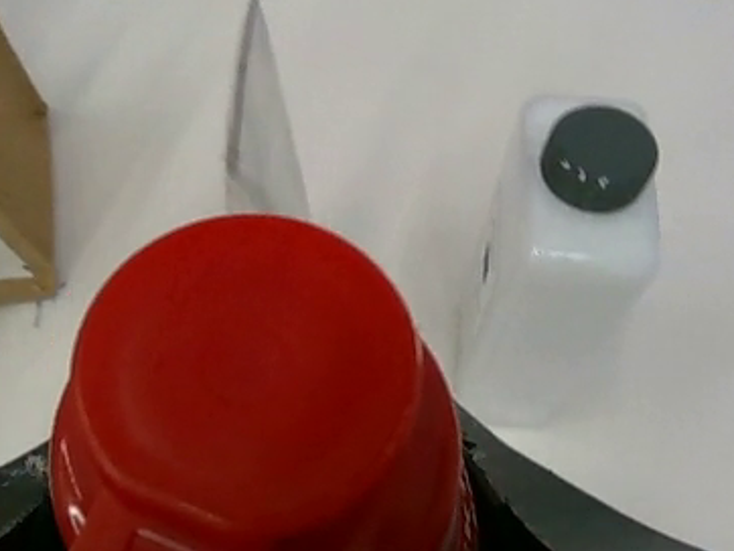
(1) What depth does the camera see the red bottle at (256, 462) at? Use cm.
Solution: approximately 7.0 centimeters
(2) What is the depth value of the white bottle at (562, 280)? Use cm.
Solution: approximately 26.9 centimeters
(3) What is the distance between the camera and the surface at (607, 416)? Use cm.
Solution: approximately 40.8 centimeters
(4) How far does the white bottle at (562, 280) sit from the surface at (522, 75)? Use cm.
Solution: approximately 28.0 centimeters
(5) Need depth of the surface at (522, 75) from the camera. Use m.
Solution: approximately 0.515 meters
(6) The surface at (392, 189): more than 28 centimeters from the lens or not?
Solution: yes
